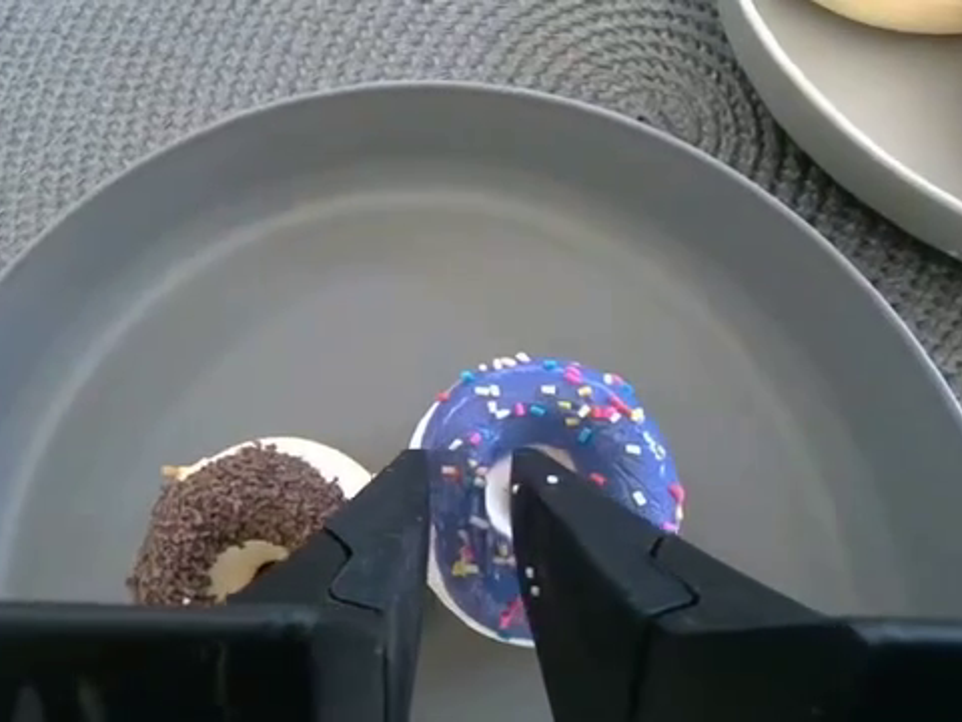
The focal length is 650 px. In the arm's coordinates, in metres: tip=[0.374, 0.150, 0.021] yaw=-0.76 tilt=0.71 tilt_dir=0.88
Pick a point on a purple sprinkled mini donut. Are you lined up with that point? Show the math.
Purple sprinkled mini donut: pixel (588, 434)
Going straight down, the gripper lands at: (452, 481)
Gap right in the picture: about 0.023 m
Gap up in the picture: about 0.006 m
Picture right, in the arm's axes = (cos(yaw), sin(yaw)) = (cos(-0.76), sin(-0.76)) = (0.725, -0.689)
Picture up, in the arm's axes = (-sin(yaw), cos(yaw)) = (0.689, 0.725)
Move = gap right * picture right + gap up * picture up = 0.023 * (0.725, -0.689) + 0.006 * (0.689, 0.725) = (0.021, -0.011) m
Target = tip + move = (0.374, 0.150) + (0.021, -0.011) = (0.395, 0.139) m
Distance to move = sqrt(0.021^2 + (-0.011)^2) = 0.024 m
Lined up (within 0.02 m)? 0.024 >= 0.02, so no
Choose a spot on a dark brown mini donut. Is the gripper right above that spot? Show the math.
Dark brown mini donut: pixel (227, 516)
Going straight down, the gripper lands at: (452, 481)
Gap right in the picture: about -0.037 m
Gap up in the picture: about -0.006 m
Picture right, in the arm's axes = (cos(yaw), sin(yaw)) = (cos(-0.76), sin(-0.76)) = (0.725, -0.689)
Picture up, in the arm's axes = (-sin(yaw), cos(yaw)) = (0.689, 0.725)
Move = gap right * picture right + gap up * picture up = -0.037 * (0.725, -0.689) + (-0.006) * (0.689, 0.725) = (-0.031, 0.021) m
Target = tip + move = (0.374, 0.150) + (-0.031, 0.021) = (0.343, 0.171) m
Distance to move = sqrt((-0.031)^2 + 0.021^2) = 0.037 m
Lined up (within 0.02 m)? 0.037 >= 0.02, so no
